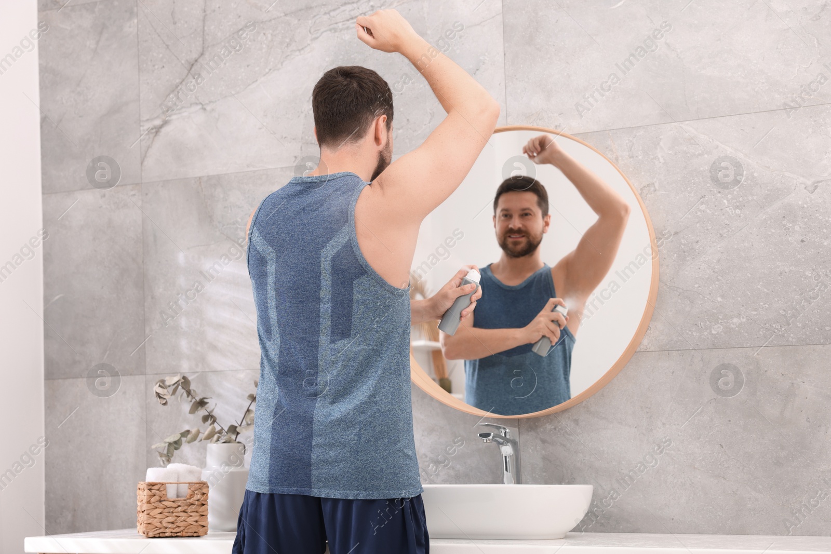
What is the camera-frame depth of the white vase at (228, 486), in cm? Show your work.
Edges: (224, 443), (224, 531)
True size across the view ≈ 19.4 cm
Size in the image = 531 - 443 = 88 px
Focal length ≈ 750 px
Distance from the camera = focal length × true size / size in the image = 750 × 19.4 / 88 = 165.3 cm
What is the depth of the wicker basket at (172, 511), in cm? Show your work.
Edges: (137, 509), (208, 509)
True size across the view ≈ 15.0 cm
Size in the image = 208 - 137 = 71 px
Distance from the camera = focal length × true size / size in the image = 750 × 15.0 / 71 = 158.5 cm
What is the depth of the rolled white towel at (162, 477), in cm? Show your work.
Edges: (145, 480), (177, 480)
True size across the view ≈ 6.9 cm
Size in the image = 177 - 145 = 32 px
Distance from the camera = focal length × true size / size in the image = 750 × 6.9 / 32 = 161.7 cm
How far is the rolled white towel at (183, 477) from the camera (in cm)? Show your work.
Edges: (167, 470), (201, 470)
True size across the view ≈ 7.5 cm
Size in the image = 201 - 167 = 34 px
Distance from the camera = focal length × true size / size in the image = 750 × 7.5 / 34 = 165.4 cm
